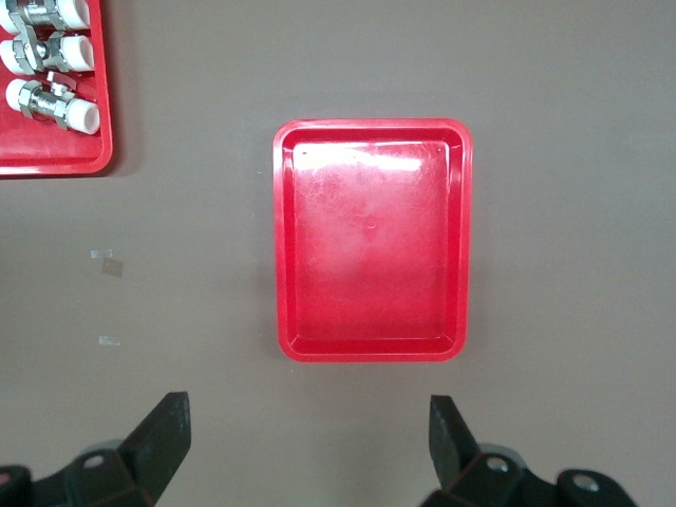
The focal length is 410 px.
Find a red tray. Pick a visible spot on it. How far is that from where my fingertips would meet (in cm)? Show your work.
Where the fingertips would meet: at (313, 404), depth ≈ 16.4 cm
Red tray: at (374, 192), depth ≈ 57.3 cm
Forward = object depth − fingertip depth = 57.3 − 16.4 = 40.9 cm
Right of the fingertips ≈ 5.8 cm
Down from the fingertips ≈ -14.7 cm
Distance = √(forward² + right² + down²) = √(40.9² + 5.8² + (-14.7)²) = 43.8 cm
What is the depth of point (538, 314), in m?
0.594
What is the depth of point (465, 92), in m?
0.554
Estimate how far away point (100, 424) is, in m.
0.626
